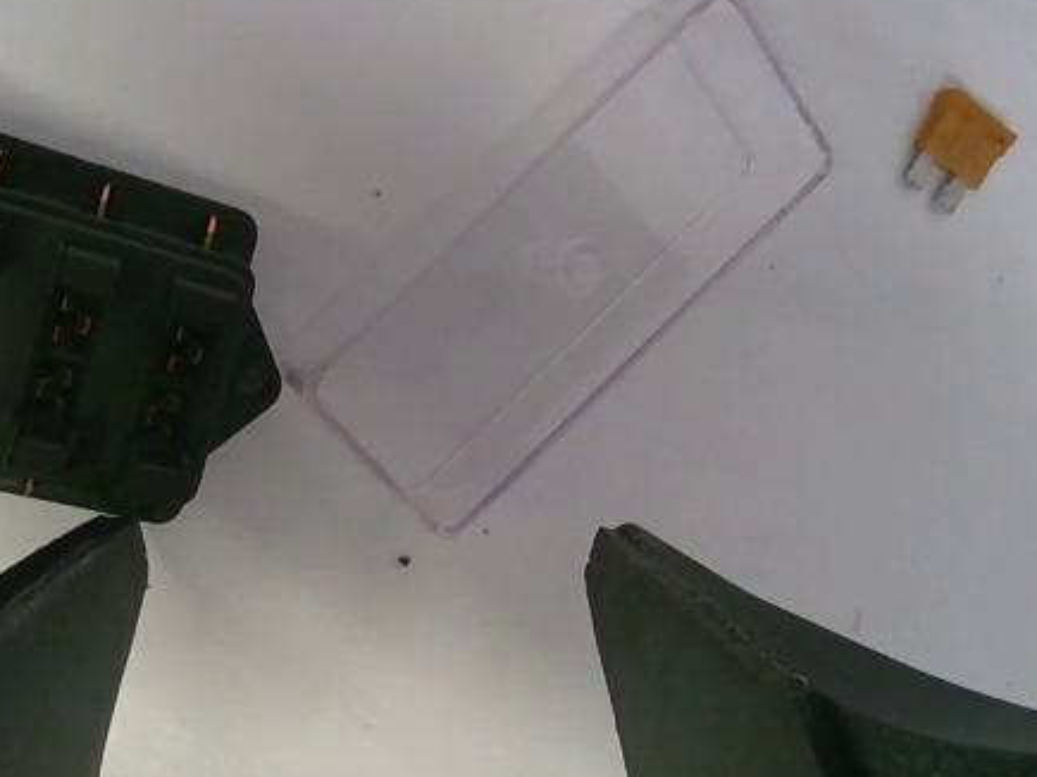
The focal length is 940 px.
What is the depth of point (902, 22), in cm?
17.6
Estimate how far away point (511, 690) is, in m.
0.189
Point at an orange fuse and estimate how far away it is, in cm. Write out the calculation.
Location: (961, 141)
Edges: (920, 187), (985, 105)
Span in the image = sqrt((985 - 920)**2 + (187 - 105)**2) = 105 px
Real span ~ 2.0 cm
Distance = focal length * real span / span in the image = 940 * 2.0 / 105 = 17.9 cm
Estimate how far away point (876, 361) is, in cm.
19.3
